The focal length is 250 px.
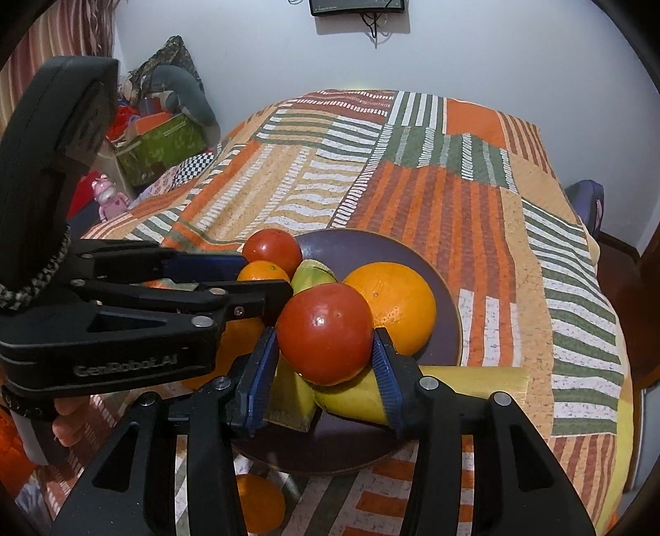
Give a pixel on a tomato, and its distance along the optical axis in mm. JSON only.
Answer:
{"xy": [325, 334], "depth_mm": 95}

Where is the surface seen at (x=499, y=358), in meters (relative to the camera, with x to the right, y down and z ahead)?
(0.122, 0.058, 0.138)

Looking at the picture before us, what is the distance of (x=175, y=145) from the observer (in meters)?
1.15

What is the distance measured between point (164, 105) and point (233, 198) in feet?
4.45

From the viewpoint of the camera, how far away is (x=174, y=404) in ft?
0.22

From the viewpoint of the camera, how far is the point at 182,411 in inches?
2.52

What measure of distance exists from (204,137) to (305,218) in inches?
60.93

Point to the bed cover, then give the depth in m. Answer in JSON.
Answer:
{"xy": [433, 198], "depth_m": 0.261}

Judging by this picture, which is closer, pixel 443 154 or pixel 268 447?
pixel 268 447

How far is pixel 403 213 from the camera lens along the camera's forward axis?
25.1 centimetres

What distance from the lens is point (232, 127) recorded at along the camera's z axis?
129.5cm

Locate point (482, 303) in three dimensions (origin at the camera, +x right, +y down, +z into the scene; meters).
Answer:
(0.125, 0.024, 0.171)

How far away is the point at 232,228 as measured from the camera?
11.65 inches

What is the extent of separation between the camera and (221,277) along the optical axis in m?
0.16

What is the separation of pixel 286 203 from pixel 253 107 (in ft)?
4.12

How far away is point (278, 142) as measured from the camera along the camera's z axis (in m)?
0.36

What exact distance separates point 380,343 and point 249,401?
0.06 m

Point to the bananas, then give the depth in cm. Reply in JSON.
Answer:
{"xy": [357, 400], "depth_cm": 11.1}

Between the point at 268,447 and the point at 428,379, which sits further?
the point at 268,447

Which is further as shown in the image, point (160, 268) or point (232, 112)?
point (232, 112)
